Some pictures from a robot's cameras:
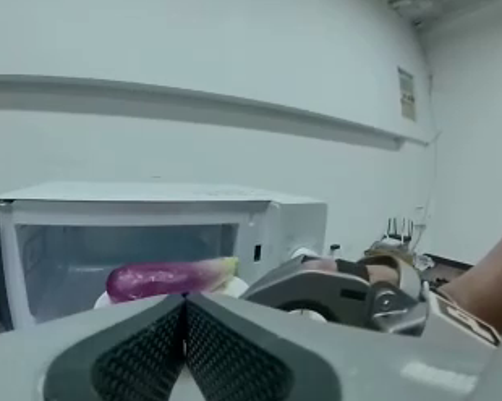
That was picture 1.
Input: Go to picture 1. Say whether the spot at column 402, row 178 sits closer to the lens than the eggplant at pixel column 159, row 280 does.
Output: nope
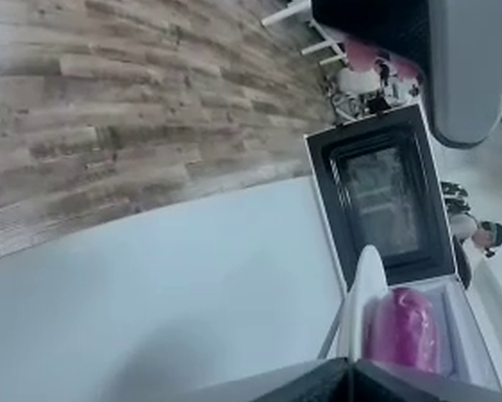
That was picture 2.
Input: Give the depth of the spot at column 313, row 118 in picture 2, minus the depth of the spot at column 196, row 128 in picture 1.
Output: 1.76 m
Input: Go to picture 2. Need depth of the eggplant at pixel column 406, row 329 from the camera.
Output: 0.12 m
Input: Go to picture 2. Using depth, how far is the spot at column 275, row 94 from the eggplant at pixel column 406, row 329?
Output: 2.54 m
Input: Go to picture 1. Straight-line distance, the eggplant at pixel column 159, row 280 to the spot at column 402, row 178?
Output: 3.17 m
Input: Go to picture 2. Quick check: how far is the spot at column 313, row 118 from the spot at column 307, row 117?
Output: 0.16 m
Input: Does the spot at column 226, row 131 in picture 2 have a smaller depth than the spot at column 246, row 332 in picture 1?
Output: nope
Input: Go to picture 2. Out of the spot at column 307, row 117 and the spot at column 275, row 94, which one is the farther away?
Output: the spot at column 307, row 117
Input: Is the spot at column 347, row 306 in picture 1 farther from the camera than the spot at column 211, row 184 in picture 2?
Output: nope
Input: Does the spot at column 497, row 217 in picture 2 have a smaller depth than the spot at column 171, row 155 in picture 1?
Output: nope
